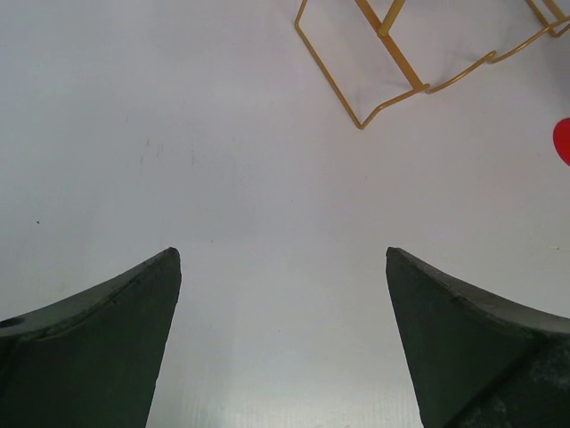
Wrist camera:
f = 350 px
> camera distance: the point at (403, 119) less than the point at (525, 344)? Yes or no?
No.
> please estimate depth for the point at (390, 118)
~39.6 cm.
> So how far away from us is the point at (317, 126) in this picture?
~37.8 cm.
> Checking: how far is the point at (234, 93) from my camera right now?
~37.1 cm.
